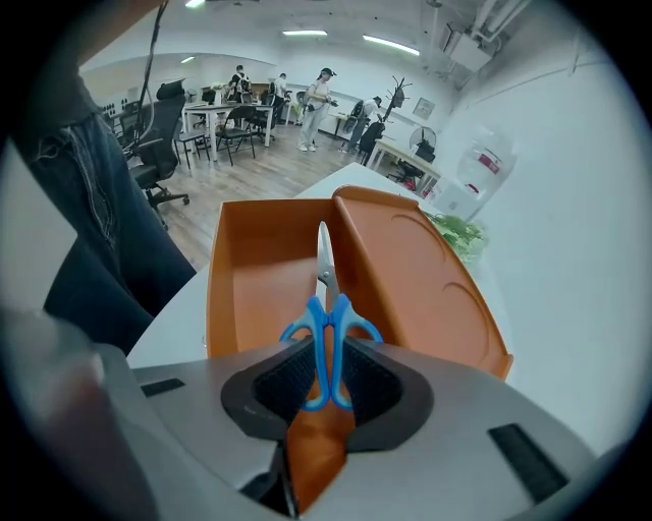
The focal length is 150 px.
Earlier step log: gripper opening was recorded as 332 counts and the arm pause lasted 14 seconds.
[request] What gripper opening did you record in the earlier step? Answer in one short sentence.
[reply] The gripper opening was recorded as 332 counts.
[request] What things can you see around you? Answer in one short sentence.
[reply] I can see blue-handled scissors in my gripper, an open orange box on a white table, some greenery, office chairs, desks and several people.
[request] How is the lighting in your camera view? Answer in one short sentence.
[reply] The room is brightly lit, with ceiling lights on overhead.
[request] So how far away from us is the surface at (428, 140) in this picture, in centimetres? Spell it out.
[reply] two hundred eighty-eight centimetres
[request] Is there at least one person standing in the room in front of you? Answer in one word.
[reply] Yes
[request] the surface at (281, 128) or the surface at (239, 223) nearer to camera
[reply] the surface at (239, 223)
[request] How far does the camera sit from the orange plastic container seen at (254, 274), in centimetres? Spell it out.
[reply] sixteen centimetres
